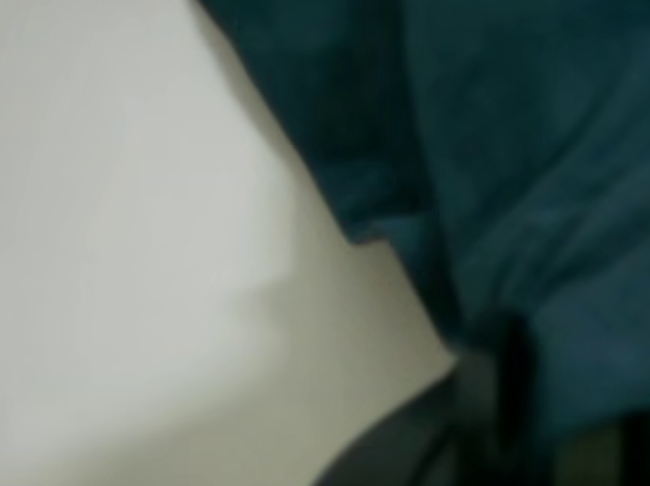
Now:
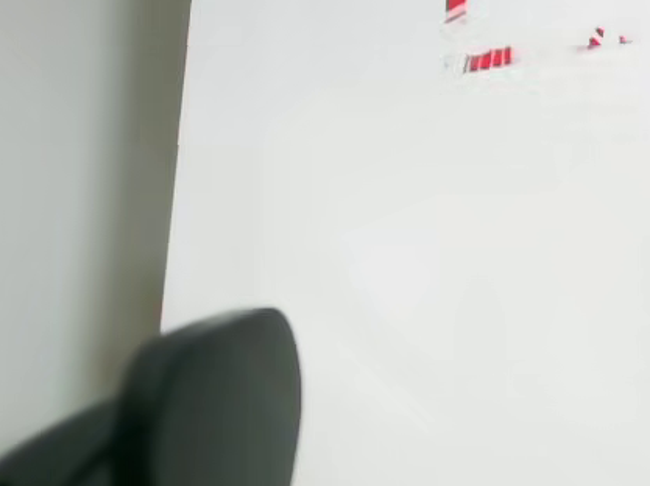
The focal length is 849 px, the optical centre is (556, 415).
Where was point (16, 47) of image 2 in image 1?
out of view
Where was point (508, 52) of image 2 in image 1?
out of view
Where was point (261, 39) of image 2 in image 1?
out of view
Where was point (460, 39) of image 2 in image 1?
out of view
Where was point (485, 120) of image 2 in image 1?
out of view
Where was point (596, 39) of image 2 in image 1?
out of view
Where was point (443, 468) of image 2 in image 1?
out of view
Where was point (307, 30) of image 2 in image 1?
out of view
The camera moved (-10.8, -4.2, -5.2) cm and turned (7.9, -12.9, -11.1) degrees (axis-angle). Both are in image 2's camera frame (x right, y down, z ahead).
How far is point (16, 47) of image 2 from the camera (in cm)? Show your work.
In image 1: out of view, so can't triangulate
Depth ≈ 48.2 cm
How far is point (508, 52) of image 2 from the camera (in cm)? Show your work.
In image 1: out of view, so can't triangulate
Depth ≈ 33.0 cm
